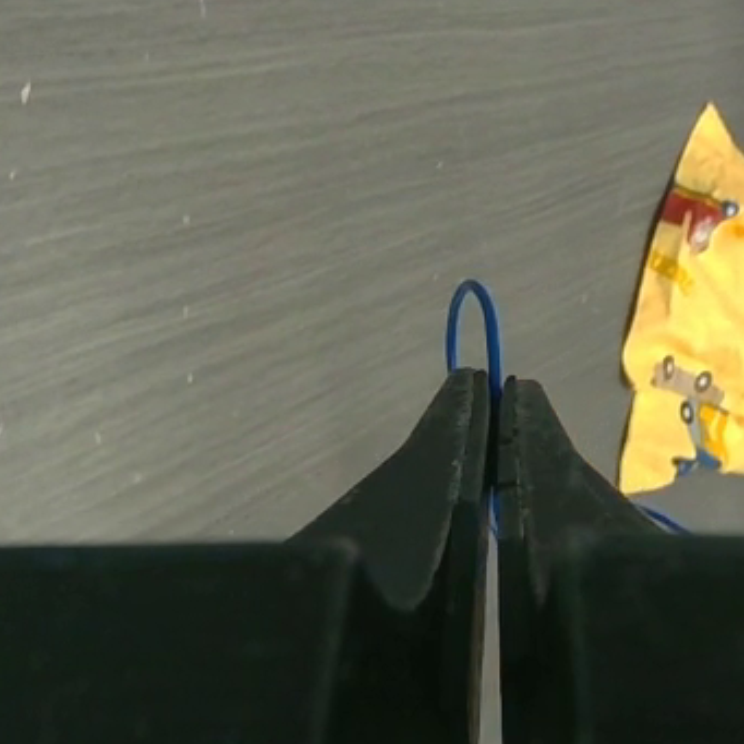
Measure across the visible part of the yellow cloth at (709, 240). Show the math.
Actual span: about 28.5 cm
Opposite edges: (709, 105), (709, 468)
Span in pixels = 468 - 105 = 363 px
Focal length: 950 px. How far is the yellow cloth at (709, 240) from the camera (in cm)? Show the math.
Distance = focal length * actual span / span in pixels = 950 * 28.5 / 363 = 74.6 cm
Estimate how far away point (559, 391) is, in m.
0.596
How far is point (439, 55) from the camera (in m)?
0.483
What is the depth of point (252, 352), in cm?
40.0
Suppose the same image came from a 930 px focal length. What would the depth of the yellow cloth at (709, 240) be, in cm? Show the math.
Distance = focal length * actual span / span in pixels = 930 * 28.5 / 363 = 73.0 cm
